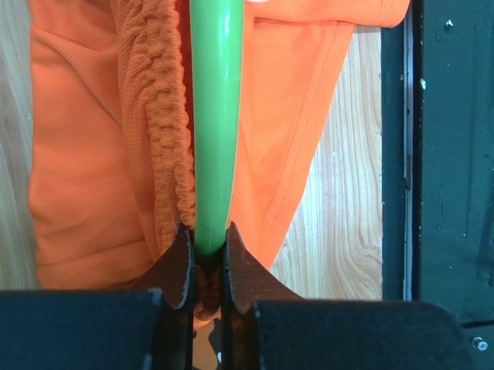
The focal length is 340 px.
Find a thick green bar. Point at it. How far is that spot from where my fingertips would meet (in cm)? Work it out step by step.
Where the fingertips would meet: at (211, 230), depth ≈ 14.9 cm
Thick green bar: at (212, 47), depth ≈ 8.7 cm
Forward = object depth - fingertip depth = 8.7 - 14.9 = -6.2 cm
Right of the fingertips ≈ 0.0 cm
Down from the fingertips ≈ -5.6 cm
Straight-line distance = √(forward² + right² + down²) = √((-6.2)² + 0.0² + (-5.6)²) = 8.4 cm
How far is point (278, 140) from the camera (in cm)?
24.3
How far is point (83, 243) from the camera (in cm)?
20.3
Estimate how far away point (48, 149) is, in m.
0.219
